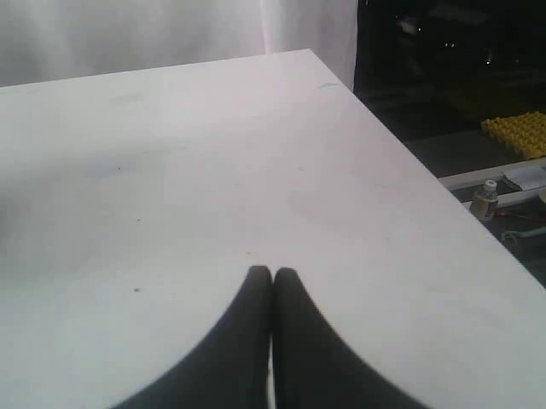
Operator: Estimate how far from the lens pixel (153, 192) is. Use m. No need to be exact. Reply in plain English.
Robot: Pixel (153, 192) has a depth from the camera of 0.42 metres.
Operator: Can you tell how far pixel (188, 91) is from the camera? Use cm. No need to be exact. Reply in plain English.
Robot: Pixel (188, 91) has a depth from the camera of 63 centimetres.
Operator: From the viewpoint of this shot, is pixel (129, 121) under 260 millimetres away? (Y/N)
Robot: N.
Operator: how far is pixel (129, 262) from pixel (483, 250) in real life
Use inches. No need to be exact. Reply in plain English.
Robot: Going straight from pixel (483, 250) to pixel (129, 262) covers 11 inches.
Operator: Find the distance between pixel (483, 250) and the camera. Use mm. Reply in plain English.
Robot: Relative to the camera, pixel (483, 250) sits at a depth of 326 millimetres.
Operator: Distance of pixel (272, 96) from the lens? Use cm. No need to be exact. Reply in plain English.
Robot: Along the camera's viewing axis, pixel (272, 96) is 59 centimetres out.
